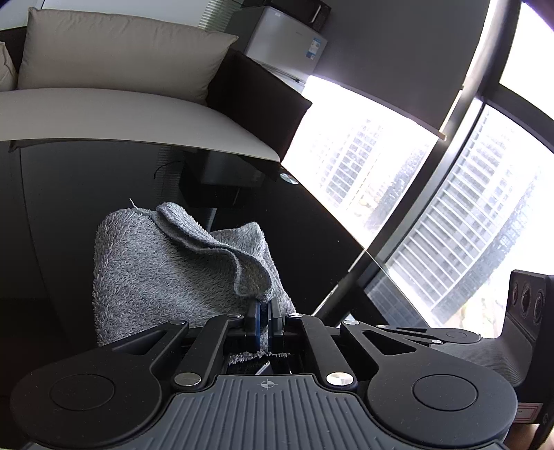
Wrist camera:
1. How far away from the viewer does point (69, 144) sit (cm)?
29.4 centimetres
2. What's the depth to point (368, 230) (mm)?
1231 millimetres
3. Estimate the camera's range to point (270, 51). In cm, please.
113.8 centimetres
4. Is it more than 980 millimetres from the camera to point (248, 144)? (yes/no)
no
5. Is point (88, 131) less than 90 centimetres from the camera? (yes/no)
yes
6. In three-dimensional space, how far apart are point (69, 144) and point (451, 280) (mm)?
1399 millimetres
